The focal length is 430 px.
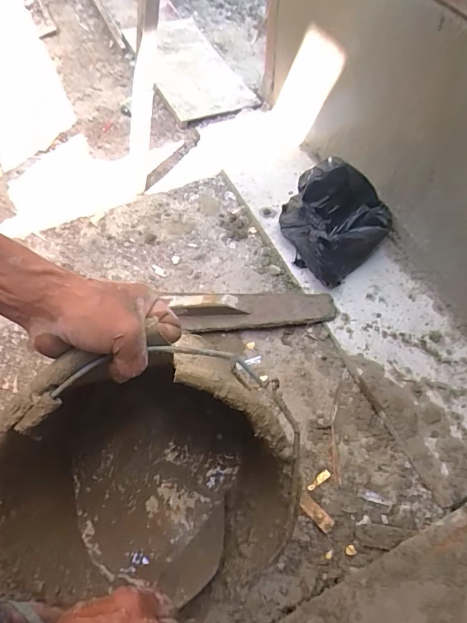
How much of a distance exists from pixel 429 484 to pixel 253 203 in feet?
2.89

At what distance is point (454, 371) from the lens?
100.7 centimetres

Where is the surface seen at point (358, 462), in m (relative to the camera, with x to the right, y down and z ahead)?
(0.270, 0.325, 0.935)

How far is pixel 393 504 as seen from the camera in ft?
2.90

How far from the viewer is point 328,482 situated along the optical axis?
906 mm

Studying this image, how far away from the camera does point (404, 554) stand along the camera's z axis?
0.78 meters

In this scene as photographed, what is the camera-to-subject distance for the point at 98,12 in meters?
2.06

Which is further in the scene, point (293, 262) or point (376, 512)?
point (293, 262)

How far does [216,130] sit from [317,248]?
2.059 ft

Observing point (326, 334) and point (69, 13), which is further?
point (69, 13)

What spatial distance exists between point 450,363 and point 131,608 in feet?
2.97

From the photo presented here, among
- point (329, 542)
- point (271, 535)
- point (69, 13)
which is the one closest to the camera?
point (271, 535)

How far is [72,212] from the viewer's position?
1.66 m

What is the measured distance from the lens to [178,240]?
4.130ft

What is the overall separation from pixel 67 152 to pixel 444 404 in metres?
1.41

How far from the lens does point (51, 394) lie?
0.36 m

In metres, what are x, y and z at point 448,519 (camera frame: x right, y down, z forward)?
(0.408, 0.394, 0.823)

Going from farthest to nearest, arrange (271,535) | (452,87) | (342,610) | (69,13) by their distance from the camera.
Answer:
(69,13) > (452,87) > (342,610) > (271,535)

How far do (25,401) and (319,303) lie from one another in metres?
0.83

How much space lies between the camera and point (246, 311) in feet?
3.51

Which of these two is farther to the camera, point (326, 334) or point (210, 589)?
point (326, 334)

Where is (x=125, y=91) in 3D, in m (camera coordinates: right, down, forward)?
(-0.419, -0.856, 1.685)

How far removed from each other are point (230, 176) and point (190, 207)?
1.168 feet
